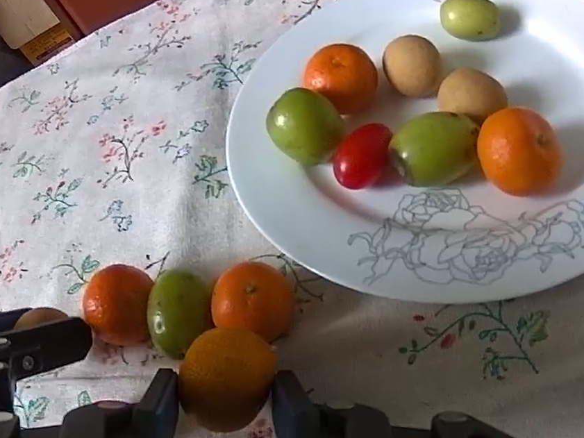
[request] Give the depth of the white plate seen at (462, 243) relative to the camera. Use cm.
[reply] 16.4 centimetres.
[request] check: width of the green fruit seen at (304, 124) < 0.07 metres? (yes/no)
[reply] Yes.
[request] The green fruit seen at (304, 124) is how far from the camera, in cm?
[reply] 20.0 centimetres.
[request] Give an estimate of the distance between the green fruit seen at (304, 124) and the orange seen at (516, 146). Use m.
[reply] 0.084 metres.
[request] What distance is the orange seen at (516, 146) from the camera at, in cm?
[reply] 15.1 centimetres.
